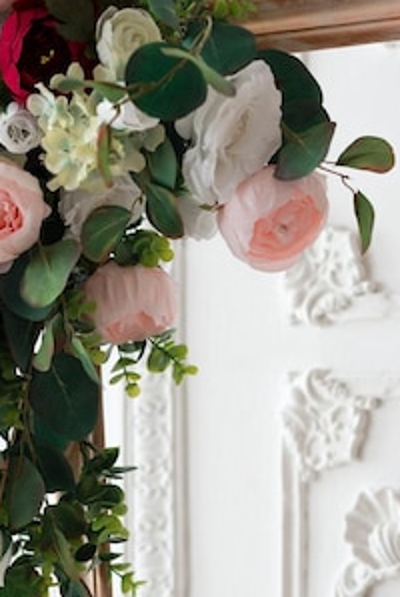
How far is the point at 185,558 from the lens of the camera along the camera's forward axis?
4.15ft

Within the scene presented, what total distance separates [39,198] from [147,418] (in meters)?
0.45

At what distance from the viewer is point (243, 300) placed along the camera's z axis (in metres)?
1.25

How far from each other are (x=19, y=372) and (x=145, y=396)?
0.39 m

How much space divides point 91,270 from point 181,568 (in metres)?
0.44

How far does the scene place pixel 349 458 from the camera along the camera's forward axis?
1188 millimetres

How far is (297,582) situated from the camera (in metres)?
1.21

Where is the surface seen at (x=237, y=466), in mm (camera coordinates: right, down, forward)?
(35, 156, 1254)

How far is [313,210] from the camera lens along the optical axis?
89 cm

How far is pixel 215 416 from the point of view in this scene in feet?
4.15

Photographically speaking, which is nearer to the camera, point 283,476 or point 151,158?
point 151,158

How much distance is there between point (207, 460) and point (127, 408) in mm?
100

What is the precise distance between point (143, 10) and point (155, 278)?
177 mm

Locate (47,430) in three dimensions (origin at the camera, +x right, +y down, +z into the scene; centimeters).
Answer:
(-10, 9, 92)

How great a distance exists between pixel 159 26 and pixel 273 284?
0.39 meters

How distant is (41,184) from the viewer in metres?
0.91

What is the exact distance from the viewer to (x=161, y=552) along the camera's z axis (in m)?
1.27

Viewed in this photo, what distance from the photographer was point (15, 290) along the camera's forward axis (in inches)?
35.1

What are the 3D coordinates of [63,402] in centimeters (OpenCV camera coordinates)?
(-9, 7, 92)

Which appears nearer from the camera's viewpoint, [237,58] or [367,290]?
[237,58]

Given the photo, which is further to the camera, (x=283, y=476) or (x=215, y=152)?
(x=283, y=476)
